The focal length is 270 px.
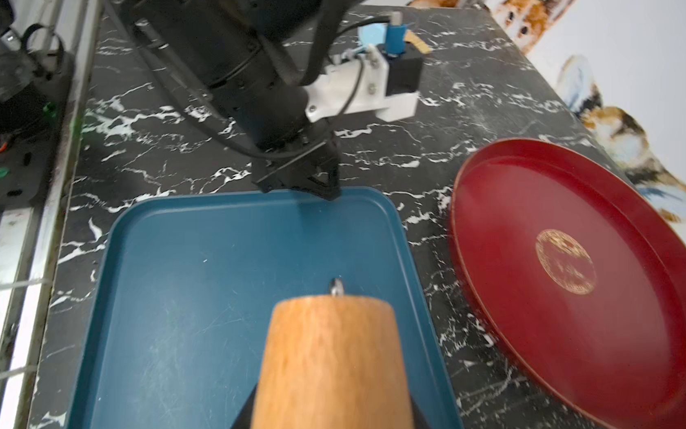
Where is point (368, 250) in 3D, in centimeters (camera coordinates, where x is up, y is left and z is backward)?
(-3.4, -2.5, -28.2)

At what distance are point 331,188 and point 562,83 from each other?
1.723ft

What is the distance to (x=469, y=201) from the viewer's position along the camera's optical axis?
0.34m

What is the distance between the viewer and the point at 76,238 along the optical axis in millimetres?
229

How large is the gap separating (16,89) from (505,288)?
508mm

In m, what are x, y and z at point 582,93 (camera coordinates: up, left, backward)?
(0.197, -0.416, -0.492)

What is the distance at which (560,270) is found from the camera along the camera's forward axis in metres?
0.32

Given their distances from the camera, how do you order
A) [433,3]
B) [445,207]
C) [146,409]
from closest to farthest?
[146,409], [445,207], [433,3]

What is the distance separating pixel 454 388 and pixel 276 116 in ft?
0.83

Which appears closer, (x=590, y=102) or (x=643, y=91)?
(x=643, y=91)

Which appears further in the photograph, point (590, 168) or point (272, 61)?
point (590, 168)

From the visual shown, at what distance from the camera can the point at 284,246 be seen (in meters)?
0.26

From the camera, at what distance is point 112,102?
301 mm

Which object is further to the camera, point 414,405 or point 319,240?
point 319,240

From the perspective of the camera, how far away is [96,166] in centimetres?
26.2

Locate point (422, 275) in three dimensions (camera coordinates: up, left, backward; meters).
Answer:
(-0.058, -0.079, -0.285)

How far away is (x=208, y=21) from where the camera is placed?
14.4cm

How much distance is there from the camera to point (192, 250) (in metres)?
0.24

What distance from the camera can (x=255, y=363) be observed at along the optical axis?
21.2 cm

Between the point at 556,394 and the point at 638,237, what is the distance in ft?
0.87

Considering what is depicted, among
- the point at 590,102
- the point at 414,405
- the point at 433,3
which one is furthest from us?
the point at 433,3

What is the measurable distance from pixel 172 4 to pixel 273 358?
166 millimetres

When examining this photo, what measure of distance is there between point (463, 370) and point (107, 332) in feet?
0.96
